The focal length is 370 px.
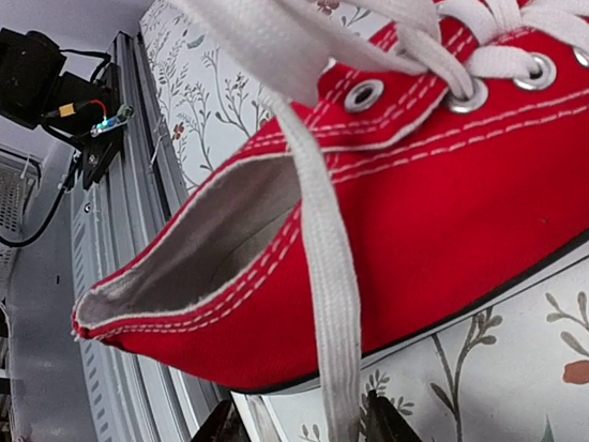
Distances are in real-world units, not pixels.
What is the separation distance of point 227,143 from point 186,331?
0.13 m

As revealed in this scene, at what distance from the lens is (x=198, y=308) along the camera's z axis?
0.08m

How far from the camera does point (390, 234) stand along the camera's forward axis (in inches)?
2.68

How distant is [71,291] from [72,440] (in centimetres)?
13.9

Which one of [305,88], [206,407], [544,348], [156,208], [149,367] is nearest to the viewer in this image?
[305,88]

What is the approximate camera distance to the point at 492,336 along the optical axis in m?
0.09

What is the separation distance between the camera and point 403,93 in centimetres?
6.5

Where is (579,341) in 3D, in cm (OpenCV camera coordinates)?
(7.9, 3.3, 7.6)

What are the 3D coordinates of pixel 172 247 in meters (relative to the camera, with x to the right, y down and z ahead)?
(-0.035, 0.008, 0.102)

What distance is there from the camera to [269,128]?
0.09 metres

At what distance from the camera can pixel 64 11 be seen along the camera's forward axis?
420mm

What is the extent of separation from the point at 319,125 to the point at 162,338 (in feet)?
0.22

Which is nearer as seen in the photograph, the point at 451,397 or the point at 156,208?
the point at 451,397

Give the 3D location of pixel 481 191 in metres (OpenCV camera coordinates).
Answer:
(0.034, -0.006, 0.061)

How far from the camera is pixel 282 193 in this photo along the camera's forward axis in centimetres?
9.7

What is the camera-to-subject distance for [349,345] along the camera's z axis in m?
0.07

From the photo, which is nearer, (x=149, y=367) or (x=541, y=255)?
(x=541, y=255)

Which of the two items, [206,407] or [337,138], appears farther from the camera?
[206,407]

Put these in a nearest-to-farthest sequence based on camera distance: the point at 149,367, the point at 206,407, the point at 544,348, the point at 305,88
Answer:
the point at 305,88
the point at 544,348
the point at 206,407
the point at 149,367

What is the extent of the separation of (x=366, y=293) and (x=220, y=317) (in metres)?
0.03

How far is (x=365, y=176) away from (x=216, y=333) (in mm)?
49

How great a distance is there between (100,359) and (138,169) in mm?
148

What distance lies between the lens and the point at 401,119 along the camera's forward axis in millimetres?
64
